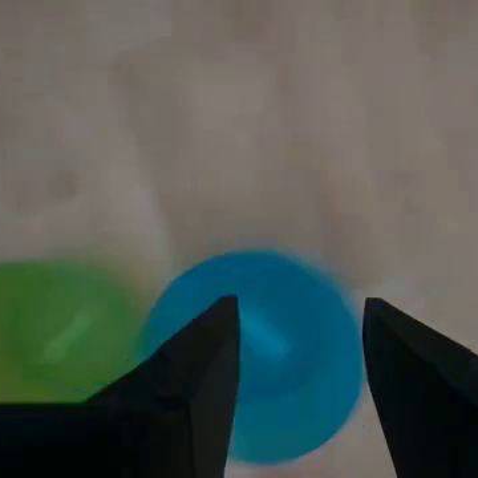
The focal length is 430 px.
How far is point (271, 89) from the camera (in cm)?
24.9
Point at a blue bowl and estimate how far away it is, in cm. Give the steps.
Position in the image: (302, 349)
Edges: (198, 265), (334, 432)
Size in pixels = sqrt((334 - 198)^2 + (432 - 265)^2) = 215 px
Real size ≈ 14.0 cm
Depth = focal length * real size / size in pixels = 430 * 14.0 / 215 = 28.0 cm
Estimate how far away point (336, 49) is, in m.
0.243
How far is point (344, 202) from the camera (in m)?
0.256
